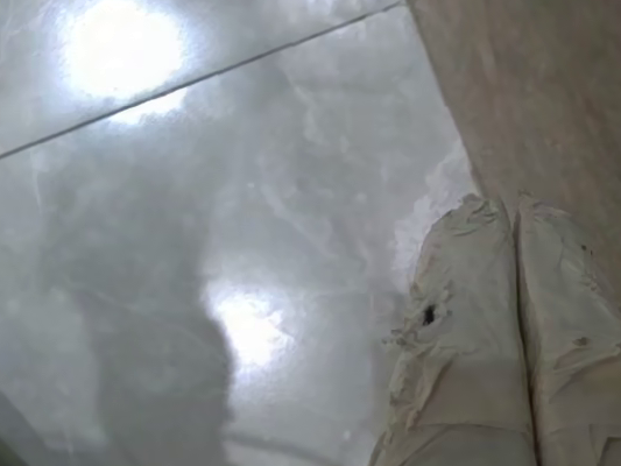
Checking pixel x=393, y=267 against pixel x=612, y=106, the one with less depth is pixel x=612, y=106.
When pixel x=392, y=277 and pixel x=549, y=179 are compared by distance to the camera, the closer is pixel x=549, y=179.
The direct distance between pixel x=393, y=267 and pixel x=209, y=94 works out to 22 cm.
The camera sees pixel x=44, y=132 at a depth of 64 cm.
